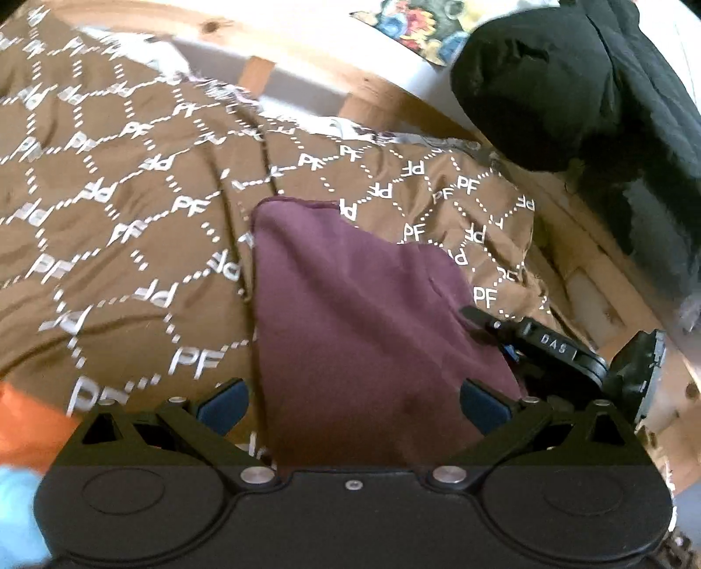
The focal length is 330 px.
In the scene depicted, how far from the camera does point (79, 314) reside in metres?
0.151

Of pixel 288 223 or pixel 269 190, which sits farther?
pixel 269 190

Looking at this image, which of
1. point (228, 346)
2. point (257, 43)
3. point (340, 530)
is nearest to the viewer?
point (340, 530)

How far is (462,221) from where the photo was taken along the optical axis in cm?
42.0

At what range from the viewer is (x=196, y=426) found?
0.076 meters

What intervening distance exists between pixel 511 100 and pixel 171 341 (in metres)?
0.463

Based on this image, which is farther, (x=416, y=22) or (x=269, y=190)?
(x=416, y=22)

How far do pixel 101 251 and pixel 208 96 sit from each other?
0.936ft

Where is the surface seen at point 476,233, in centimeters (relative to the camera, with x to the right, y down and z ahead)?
(16.8, -9.4, 42.3)

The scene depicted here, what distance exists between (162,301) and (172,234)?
2.84 inches

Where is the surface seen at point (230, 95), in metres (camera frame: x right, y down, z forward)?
(-0.193, -0.321, 0.411)

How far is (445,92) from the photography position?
0.594 meters

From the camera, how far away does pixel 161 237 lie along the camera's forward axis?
0.239 meters

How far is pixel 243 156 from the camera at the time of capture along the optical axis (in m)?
0.329

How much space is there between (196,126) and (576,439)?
42.7cm

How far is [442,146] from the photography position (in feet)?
1.661

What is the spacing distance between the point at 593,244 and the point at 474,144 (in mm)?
290

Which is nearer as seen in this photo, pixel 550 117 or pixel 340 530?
pixel 340 530

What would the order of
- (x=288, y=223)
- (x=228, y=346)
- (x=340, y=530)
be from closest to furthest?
(x=340, y=530), (x=228, y=346), (x=288, y=223)

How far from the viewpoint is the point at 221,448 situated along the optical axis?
0.222 ft

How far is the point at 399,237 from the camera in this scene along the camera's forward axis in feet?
1.311

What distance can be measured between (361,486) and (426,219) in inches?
15.75

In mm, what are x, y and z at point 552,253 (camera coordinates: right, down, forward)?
(364, -88, 519)
